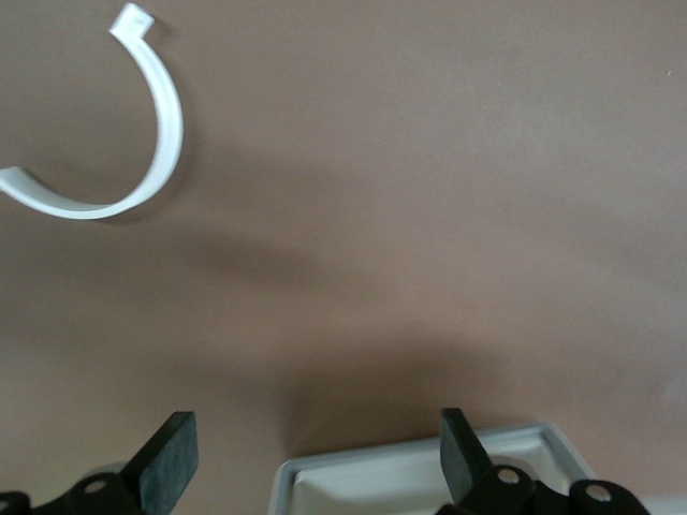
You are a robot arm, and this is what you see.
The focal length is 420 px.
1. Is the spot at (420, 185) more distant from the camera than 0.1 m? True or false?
True.
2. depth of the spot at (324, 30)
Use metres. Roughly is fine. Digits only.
0.31
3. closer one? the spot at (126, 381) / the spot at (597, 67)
spot at (597, 67)
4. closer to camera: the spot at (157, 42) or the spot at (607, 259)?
spot at (157, 42)
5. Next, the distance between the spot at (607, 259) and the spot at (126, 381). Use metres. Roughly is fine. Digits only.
0.46
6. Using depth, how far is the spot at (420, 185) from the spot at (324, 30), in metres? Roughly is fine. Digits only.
0.14
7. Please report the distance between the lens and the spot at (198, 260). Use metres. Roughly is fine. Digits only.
0.37
